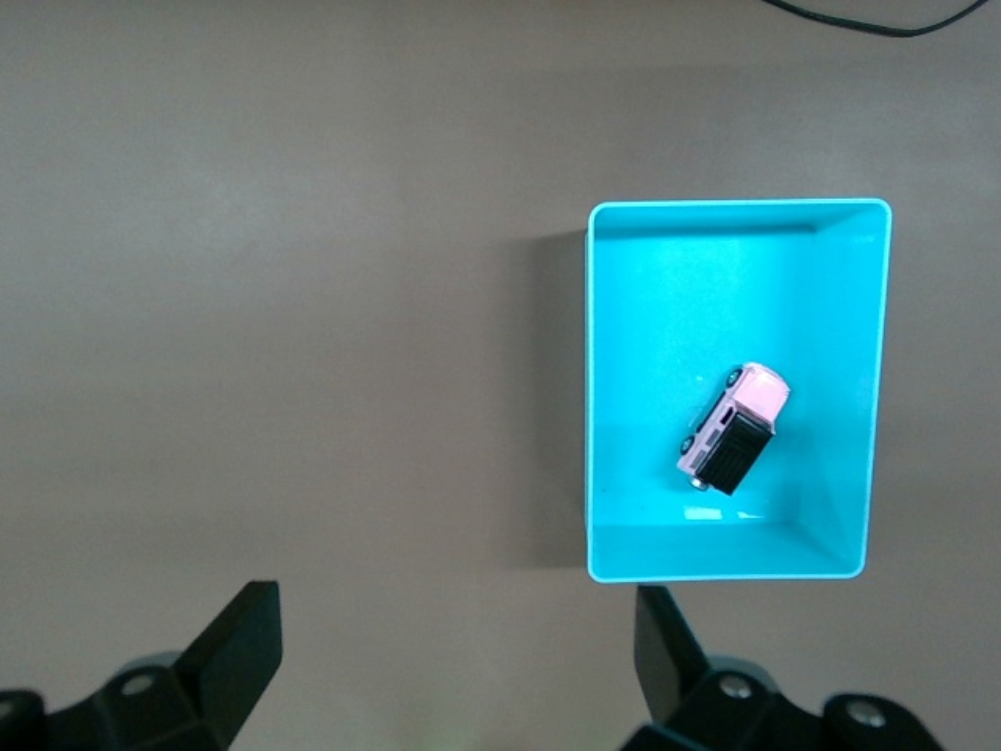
Which side of the image, right or left, is farther from the car? -> left
Would the NumPy slice img[:, img.shape[1] // 2:] include the car? -> yes
